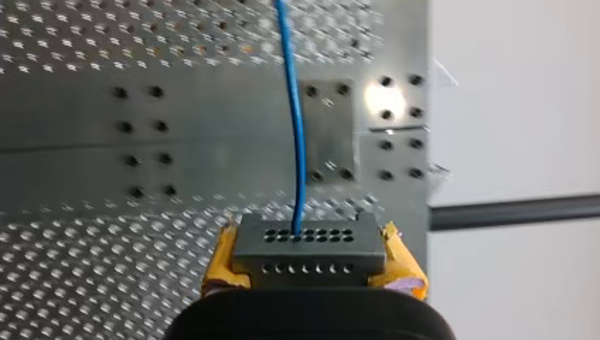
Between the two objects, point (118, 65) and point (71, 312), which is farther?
point (71, 312)

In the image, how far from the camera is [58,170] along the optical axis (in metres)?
0.390

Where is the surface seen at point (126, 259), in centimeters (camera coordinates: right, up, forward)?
(-17.1, -7.6, 41.7)

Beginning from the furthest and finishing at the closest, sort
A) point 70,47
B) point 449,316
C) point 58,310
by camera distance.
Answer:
1. point 449,316
2. point 58,310
3. point 70,47

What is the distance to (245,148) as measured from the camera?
404 millimetres

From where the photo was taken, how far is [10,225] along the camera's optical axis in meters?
0.398

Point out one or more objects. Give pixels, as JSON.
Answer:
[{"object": "dark connector", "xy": [309, 240]}]

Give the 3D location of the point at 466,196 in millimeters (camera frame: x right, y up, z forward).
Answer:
(186, -16, 484)

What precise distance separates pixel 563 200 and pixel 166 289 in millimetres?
451

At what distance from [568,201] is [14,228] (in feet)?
1.911

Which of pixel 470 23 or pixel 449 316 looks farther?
pixel 449 316

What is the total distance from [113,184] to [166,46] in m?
0.136

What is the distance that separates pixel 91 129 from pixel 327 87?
0.217 m

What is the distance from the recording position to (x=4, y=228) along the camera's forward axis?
39.7 centimetres

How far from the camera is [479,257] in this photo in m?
0.489

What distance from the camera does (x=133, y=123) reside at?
38.8cm

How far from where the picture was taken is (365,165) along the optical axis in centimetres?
42.0

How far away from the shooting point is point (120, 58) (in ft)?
1.227
